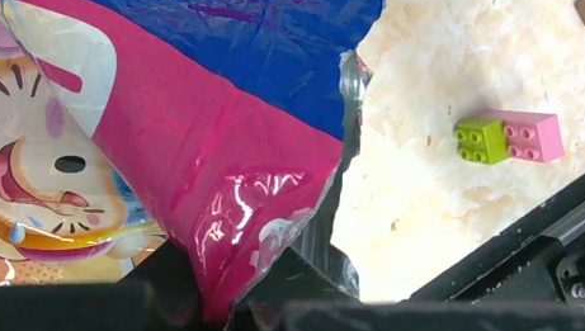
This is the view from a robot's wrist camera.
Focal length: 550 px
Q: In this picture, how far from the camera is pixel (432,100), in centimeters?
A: 45.7 centimeters
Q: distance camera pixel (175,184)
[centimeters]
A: 8.7 centimeters
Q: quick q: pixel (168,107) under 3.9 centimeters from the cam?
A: no
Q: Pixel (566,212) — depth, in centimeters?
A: 55.5 centimeters
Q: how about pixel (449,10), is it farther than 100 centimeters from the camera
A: no
